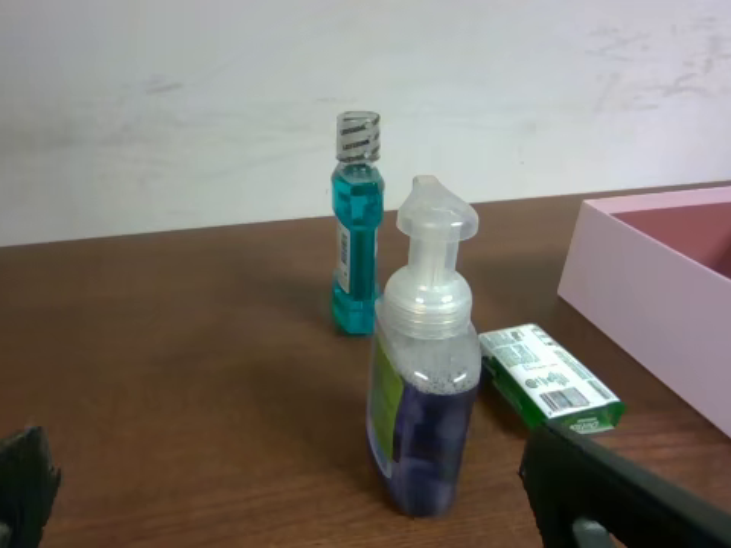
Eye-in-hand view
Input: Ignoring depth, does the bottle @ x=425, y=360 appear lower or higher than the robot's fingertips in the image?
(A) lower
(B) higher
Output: B
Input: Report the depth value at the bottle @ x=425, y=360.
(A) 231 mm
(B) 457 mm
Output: A
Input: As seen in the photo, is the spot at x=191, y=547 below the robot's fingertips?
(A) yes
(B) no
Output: A
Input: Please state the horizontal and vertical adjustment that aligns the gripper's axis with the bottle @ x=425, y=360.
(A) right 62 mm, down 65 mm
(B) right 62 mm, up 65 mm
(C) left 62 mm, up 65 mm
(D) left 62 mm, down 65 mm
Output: A
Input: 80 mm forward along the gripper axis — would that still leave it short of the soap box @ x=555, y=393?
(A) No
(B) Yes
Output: B
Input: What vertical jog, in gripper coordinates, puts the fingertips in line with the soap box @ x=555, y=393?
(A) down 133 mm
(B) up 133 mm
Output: A
